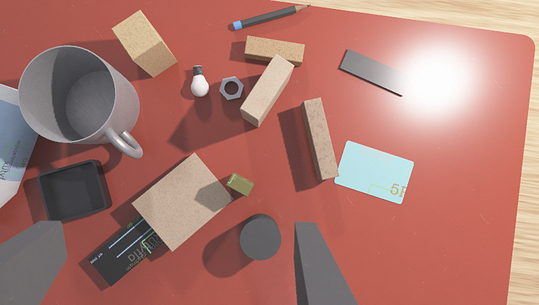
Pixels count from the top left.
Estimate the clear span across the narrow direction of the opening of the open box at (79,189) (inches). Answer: 2
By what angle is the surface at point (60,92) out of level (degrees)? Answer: 87
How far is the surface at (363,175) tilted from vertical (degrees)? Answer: 90
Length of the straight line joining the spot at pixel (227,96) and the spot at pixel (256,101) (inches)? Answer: 3
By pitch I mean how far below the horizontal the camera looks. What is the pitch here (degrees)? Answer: 88
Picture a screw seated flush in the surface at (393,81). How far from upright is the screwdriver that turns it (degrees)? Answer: 0
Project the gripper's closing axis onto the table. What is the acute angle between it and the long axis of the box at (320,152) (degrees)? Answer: 76
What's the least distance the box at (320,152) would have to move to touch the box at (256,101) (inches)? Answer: 1
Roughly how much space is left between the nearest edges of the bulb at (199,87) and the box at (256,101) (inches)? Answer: 2
